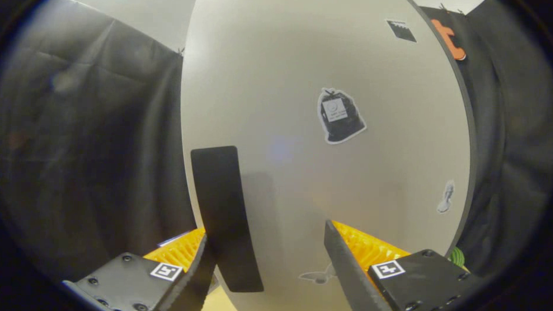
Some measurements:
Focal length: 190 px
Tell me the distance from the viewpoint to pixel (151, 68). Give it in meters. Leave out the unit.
0.671
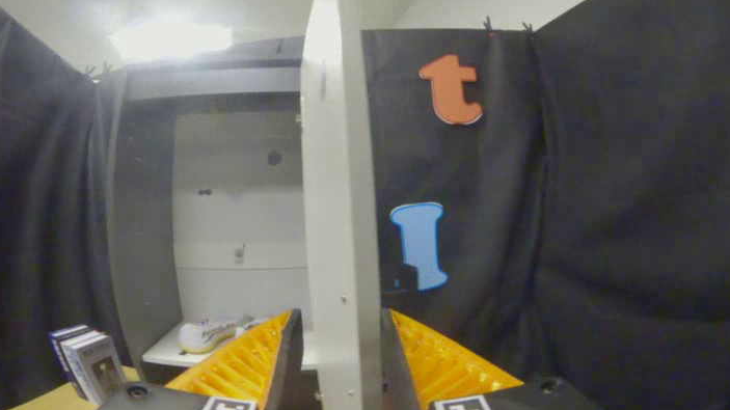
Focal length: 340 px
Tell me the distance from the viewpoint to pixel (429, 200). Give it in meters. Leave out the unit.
0.996
